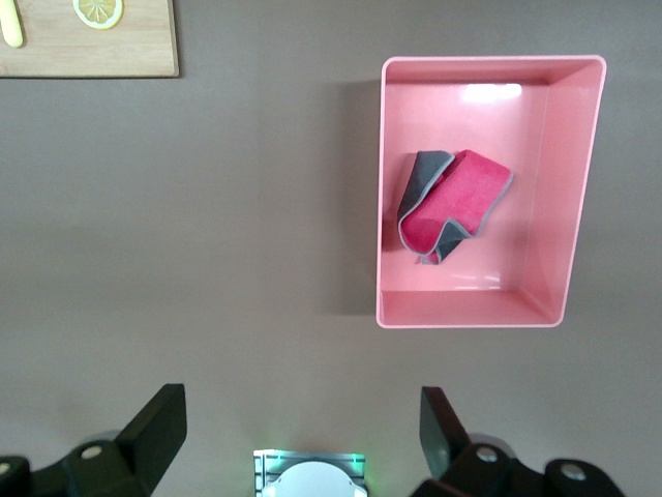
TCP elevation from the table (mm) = 426
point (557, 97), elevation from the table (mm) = 18
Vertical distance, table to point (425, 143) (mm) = 0
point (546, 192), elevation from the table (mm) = 26
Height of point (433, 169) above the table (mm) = 35
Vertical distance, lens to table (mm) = 566
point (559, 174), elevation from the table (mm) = 49
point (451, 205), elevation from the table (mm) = 30
